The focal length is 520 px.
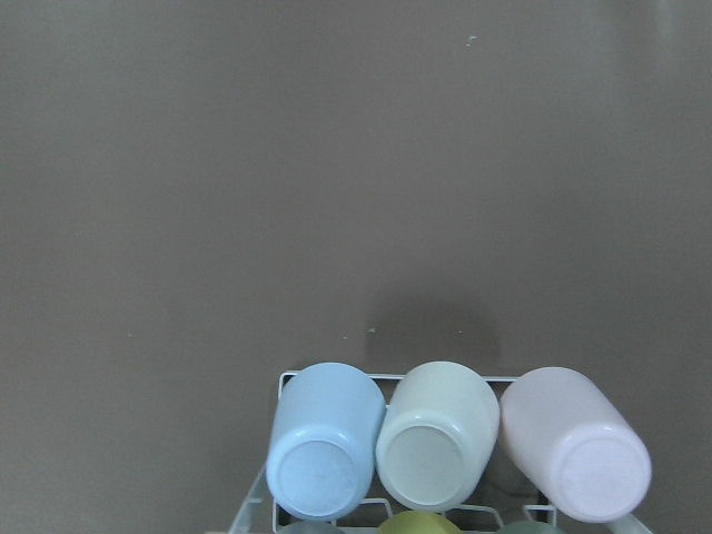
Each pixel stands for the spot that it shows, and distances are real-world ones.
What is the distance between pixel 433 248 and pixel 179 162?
0.231 m

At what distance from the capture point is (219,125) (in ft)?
1.473

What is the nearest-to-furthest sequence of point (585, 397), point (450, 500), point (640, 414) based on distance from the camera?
point (450, 500) → point (585, 397) → point (640, 414)

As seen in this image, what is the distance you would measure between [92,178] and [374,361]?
289mm

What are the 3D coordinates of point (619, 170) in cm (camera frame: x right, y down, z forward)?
(22.5, -8.5, 44.4)

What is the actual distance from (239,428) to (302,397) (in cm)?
14.6

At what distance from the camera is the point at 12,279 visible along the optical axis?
0.444m

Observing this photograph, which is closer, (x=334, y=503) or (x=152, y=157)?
(x=334, y=503)

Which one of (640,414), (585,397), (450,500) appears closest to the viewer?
(450,500)

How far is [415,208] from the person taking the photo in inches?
17.47

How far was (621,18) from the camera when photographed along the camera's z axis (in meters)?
0.452

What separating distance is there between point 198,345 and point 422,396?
8.70 inches

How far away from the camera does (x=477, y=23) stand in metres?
0.453

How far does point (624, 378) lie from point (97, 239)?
0.463 metres

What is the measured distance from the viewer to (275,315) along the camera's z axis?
0.439 meters

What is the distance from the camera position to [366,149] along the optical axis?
447mm

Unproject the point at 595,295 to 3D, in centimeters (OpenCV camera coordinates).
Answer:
(20.3, 2.1, 43.9)

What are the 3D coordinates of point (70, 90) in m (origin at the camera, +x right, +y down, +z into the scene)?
(-0.251, -0.157, 0.452)

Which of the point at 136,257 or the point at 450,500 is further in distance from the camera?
the point at 136,257

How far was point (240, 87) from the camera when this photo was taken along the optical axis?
0.451 m

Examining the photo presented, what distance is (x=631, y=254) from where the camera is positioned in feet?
1.444

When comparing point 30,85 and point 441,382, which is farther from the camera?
point 30,85

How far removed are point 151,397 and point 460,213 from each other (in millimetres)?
305
